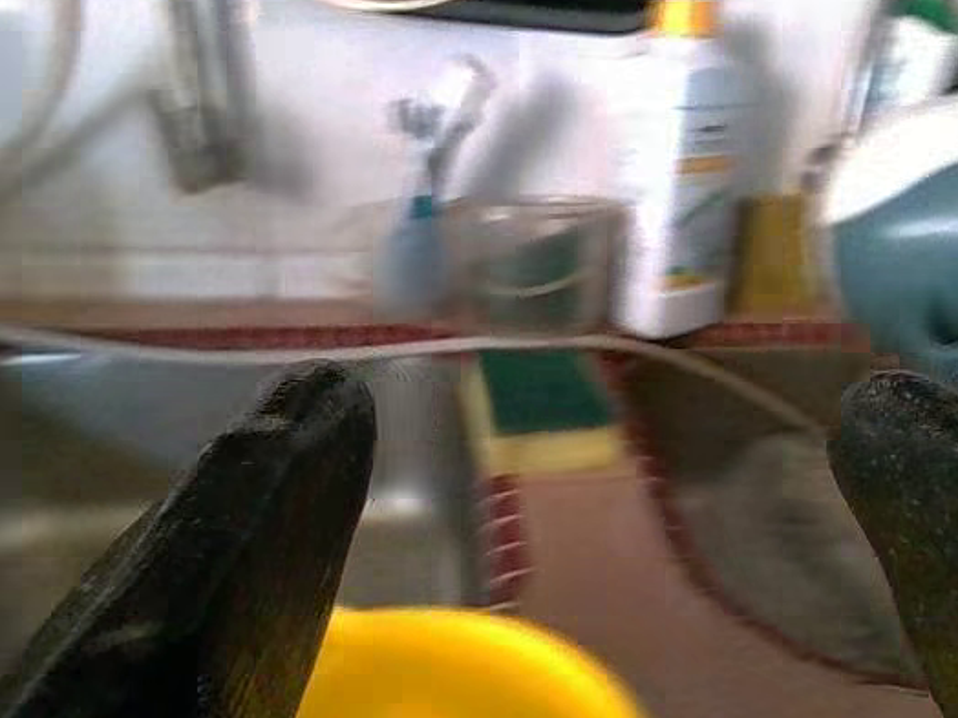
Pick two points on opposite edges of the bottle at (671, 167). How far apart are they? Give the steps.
True size ≈ 8.1 cm
Opposite edges: (618, 168), (737, 166)
Apparent size = √((737 − 618)² + (168 − 166)²) = 119 px
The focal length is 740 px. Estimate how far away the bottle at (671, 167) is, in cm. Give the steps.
Distance = focal length × true size ÷ apparent size = 740 × 8.1 ÷ 119 = 50.4 cm
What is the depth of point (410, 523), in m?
0.545
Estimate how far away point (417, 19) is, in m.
0.513
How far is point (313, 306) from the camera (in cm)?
56.9
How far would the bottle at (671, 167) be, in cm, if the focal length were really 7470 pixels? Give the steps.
Distance = focal length × true size ÷ apparent size = 7470 × 8.1 ÷ 119 = 508.5 cm
